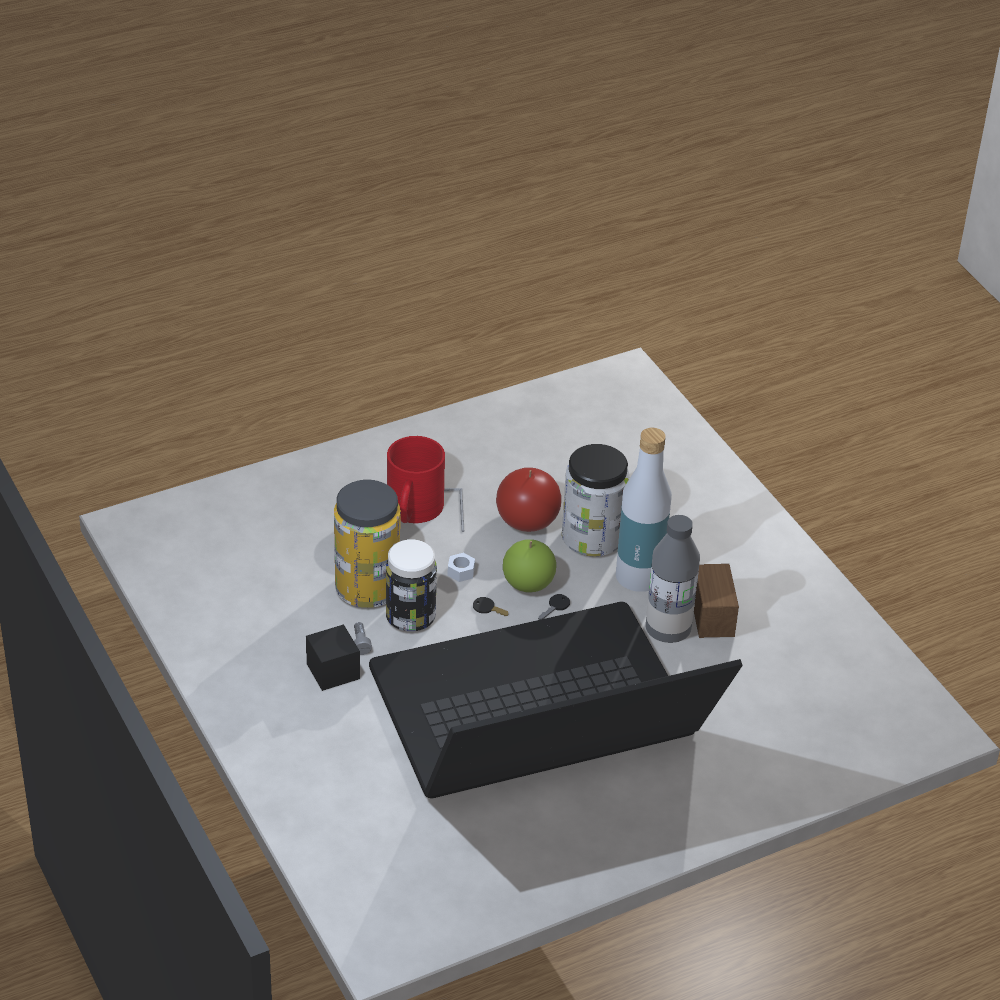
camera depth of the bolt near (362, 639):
287 cm
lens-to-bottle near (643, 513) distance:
289 cm
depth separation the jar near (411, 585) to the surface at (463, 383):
143 cm
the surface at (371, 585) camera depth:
291 cm
